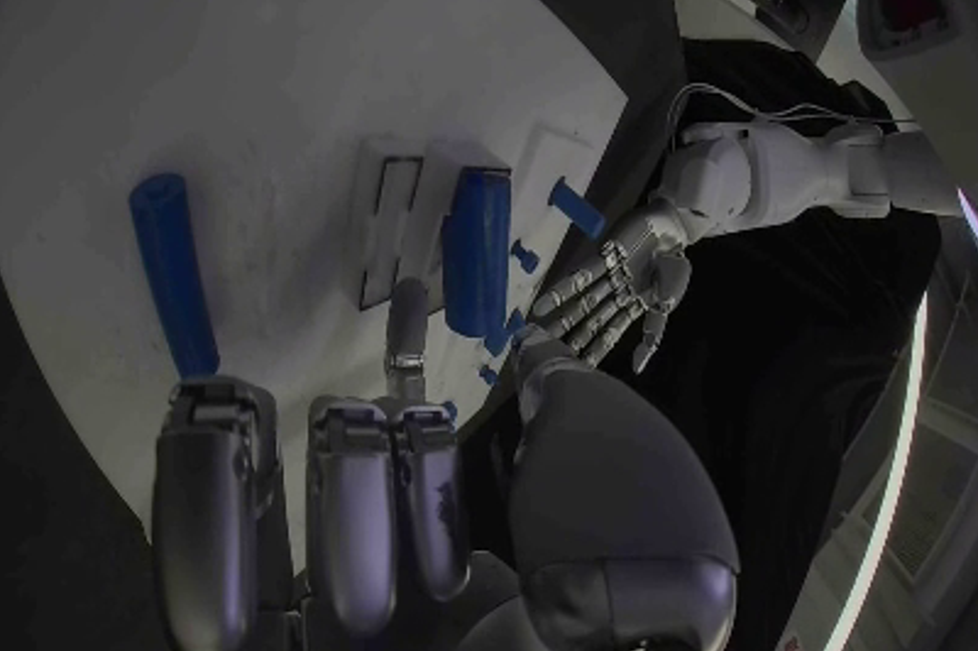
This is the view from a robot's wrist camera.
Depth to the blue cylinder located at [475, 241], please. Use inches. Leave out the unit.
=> 5.3
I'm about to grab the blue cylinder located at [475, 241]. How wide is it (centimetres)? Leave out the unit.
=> 2.8
